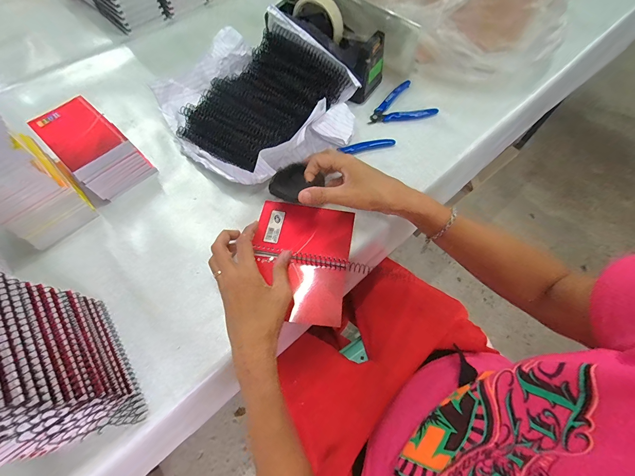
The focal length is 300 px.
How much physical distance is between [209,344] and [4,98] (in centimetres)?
56.1

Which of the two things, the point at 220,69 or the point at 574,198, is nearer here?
the point at 220,69

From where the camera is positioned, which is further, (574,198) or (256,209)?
(574,198)

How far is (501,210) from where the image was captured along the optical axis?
1259mm

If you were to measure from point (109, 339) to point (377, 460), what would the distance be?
1.194ft

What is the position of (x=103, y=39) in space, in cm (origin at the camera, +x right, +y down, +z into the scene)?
(-42.8, -39.7, 60.2)

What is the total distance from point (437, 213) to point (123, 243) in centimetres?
40.9

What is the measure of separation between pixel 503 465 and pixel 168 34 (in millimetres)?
845

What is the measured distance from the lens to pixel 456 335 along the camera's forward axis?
1.574ft

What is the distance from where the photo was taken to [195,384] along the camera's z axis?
336 mm

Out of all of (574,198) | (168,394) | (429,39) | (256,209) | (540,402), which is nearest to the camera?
(540,402)

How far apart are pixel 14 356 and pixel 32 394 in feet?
0.106

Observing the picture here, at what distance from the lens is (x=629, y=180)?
1.276m

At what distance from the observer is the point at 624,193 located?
1246mm

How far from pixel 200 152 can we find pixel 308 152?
16.1 cm

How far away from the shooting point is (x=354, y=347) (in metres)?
0.609

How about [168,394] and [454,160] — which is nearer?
[168,394]

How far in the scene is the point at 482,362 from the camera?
43.7cm

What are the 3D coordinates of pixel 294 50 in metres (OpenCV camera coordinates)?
(-0.038, -0.307, 0.493)

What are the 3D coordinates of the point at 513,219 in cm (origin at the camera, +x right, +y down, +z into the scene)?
(81.3, -7.6, 124.8)

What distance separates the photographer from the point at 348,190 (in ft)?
1.169

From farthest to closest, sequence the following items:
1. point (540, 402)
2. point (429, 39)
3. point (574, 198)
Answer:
point (574, 198) > point (429, 39) > point (540, 402)

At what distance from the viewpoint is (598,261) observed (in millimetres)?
1129
